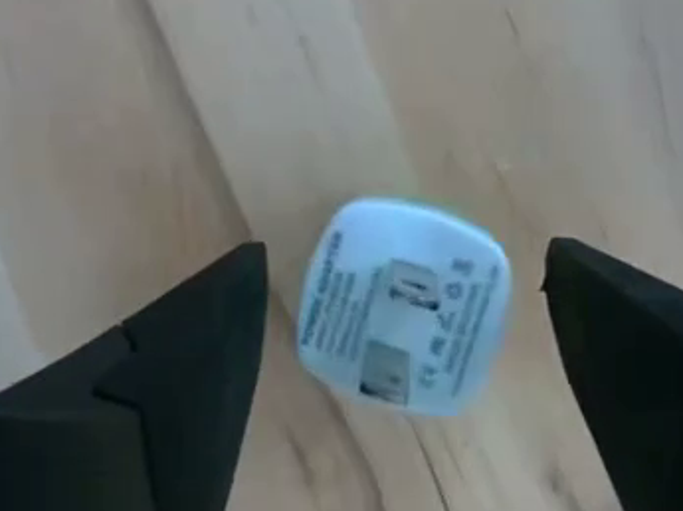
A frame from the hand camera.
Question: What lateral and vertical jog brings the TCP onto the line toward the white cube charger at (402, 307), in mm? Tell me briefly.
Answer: Move 3 mm left and 5 mm down.

